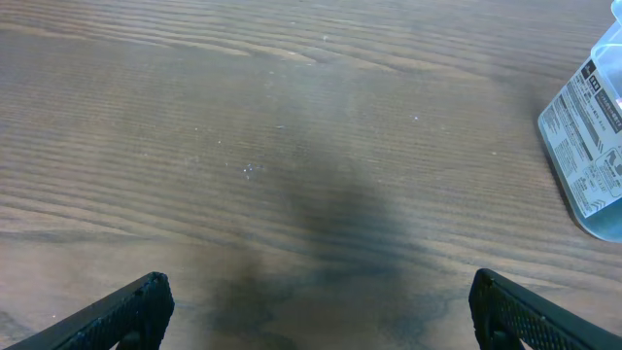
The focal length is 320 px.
Input: How far sideways must you move the gripper to be aligned with the container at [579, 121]?
Output: right 17.8 cm
Input: Camera-to-container range?
Output: 20.9 cm
Input: For the gripper to line up with the container, what vertical move in the gripper's own frame is needed?
Output: up 1.3 cm
